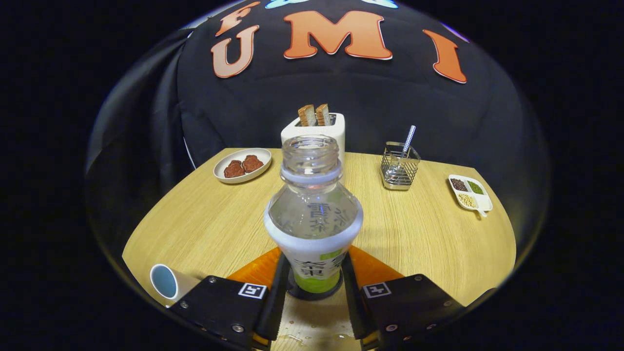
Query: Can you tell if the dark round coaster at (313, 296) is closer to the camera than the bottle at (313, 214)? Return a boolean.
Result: false
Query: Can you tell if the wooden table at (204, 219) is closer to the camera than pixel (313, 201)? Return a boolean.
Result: false
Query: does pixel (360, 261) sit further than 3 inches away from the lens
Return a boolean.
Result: true
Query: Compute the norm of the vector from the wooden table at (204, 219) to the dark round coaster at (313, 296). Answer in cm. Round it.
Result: 29 centimeters
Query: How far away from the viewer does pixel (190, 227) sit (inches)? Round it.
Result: 10 inches
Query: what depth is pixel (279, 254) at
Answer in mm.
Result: 119 millimeters
